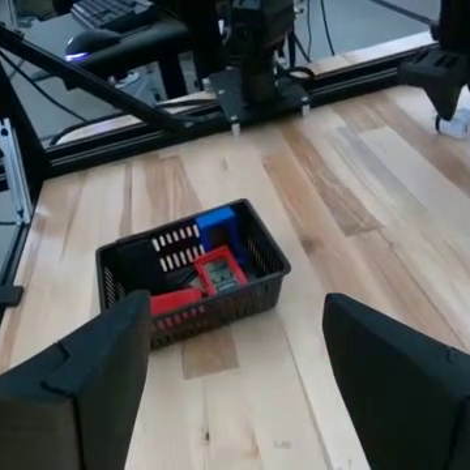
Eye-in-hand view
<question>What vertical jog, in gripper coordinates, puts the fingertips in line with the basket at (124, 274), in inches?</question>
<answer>4.7 inches down</answer>
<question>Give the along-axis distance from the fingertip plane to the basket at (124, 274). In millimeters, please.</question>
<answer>271 millimeters</answer>
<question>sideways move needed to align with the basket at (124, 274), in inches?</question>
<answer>3.2 inches left</answer>
